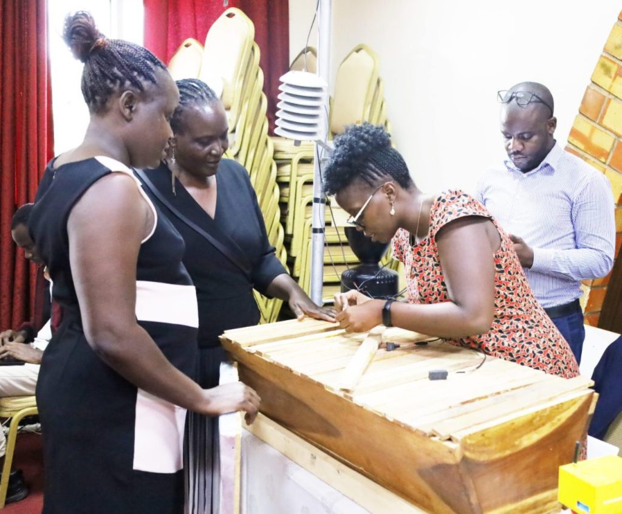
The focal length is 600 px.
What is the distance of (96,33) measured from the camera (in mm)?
1127

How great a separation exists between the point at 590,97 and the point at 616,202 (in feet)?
1.50

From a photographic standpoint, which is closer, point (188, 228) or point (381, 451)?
point (381, 451)

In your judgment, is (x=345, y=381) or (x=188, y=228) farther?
(x=188, y=228)

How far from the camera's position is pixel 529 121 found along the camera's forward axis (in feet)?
6.72

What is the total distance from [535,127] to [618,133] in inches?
25.5

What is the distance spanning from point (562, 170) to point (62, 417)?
1765mm

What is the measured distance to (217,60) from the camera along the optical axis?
3.54 m

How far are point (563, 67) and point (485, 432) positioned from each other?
2.44m

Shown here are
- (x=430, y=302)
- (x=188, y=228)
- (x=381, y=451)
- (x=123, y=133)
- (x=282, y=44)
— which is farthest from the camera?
(x=282, y=44)

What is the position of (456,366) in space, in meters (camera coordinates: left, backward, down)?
(-0.27, -1.09, 0.20)

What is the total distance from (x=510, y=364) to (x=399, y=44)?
10.4 ft

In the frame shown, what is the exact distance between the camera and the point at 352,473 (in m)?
1.02

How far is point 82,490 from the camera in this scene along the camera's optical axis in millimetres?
1147

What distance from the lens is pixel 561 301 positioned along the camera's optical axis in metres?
2.10

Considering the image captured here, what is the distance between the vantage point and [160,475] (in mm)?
1193

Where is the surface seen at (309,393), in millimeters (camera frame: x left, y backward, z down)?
(3, -1051, 240)

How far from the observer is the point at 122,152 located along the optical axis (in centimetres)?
110

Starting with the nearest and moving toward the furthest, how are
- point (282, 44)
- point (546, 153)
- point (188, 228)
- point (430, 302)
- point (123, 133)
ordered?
point (123, 133)
point (430, 302)
point (188, 228)
point (546, 153)
point (282, 44)

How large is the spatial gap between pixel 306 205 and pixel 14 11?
82.8 inches

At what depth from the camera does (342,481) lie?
1037 millimetres

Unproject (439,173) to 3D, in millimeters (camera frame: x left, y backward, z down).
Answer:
(-769, -3574, -500)

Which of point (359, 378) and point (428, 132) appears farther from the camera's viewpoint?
point (428, 132)
